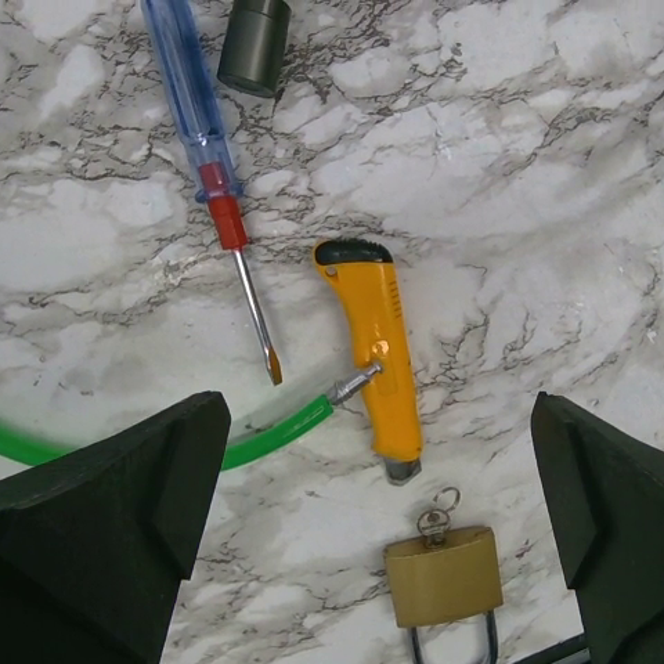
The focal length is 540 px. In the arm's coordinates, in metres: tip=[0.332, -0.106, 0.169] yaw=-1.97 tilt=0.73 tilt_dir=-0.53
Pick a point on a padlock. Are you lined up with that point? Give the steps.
Padlock: at (443, 573)
Where the gripper would land if it went straight down: (359, 337)
Gap right in the picture: about 0.048 m
Gap up in the picture: about -0.142 m
Picture right, in the arm's axes = (cos(yaw), sin(yaw)) = (cos(-1.97), sin(-1.97)) = (-0.389, -0.921)
Picture up, in the arm's axes = (-sin(yaw), cos(yaw)) = (0.921, -0.389)
Move = gap right * picture right + gap up * picture up = 0.048 * (-0.389, -0.921) + (-0.142) * (0.921, -0.389) = (-0.149, 0.011) m
Goal = tip + move = (0.332, -0.106) + (-0.149, 0.011) = (0.183, -0.095) m
Length of the move = sqrt((-0.149)^2 + 0.011^2) = 0.149 m
Lined up (within 0.02 m)? 0.149 >= 0.02, so no
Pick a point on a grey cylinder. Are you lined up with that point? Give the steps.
Grey cylinder: at (255, 40)
Where the gripper would land if it went straight down: (359, 337)
Gap right in the picture: about -0.045 m
Gap up in the picture: about 0.138 m
Picture right, in the arm's axes = (cos(yaw), sin(yaw)) = (cos(-1.97), sin(-1.97)) = (-0.389, -0.921)
Picture up, in the arm's axes = (-sin(yaw), cos(yaw)) = (0.921, -0.389)
Move = gap right * picture right + gap up * picture up = -0.045 * (-0.389, -0.921) + 0.138 * (0.921, -0.389) = (0.145, -0.012) m
Goal = tip + move = (0.332, -0.106) + (0.145, -0.012) = (0.477, -0.118) m
Length of the move = sqrt(0.145^2 + (-0.012)^2) = 0.145 m
Lined up (within 0.02 m)? 0.145 >= 0.02, so no
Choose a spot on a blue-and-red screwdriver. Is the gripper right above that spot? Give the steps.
Blue-and-red screwdriver: at (187, 82)
Where the gripper would land if it went straight down: (359, 337)
Gap right in the picture: about -0.079 m
Gap up in the picture: about 0.122 m
Picture right, in the arm's axes = (cos(yaw), sin(yaw)) = (cos(-1.97), sin(-1.97)) = (-0.389, -0.921)
Picture up, in the arm's axes = (-sin(yaw), cos(yaw)) = (0.921, -0.389)
Move = gap right * picture right + gap up * picture up = -0.079 * (-0.389, -0.921) + 0.122 * (0.921, -0.389) = (0.143, 0.025) m
Goal = tip + move = (0.332, -0.106) + (0.143, 0.025) = (0.475, -0.081) m
Length of the move = sqrt(0.143^2 + 0.025^2) = 0.145 m
Lined up (within 0.02 m)? 0.145 >= 0.02, so no
